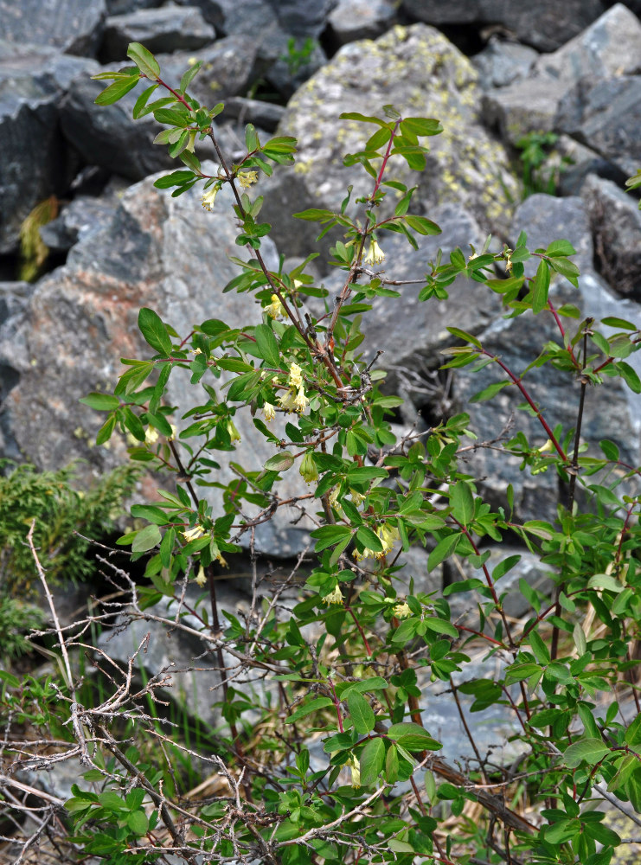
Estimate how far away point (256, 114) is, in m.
4.914
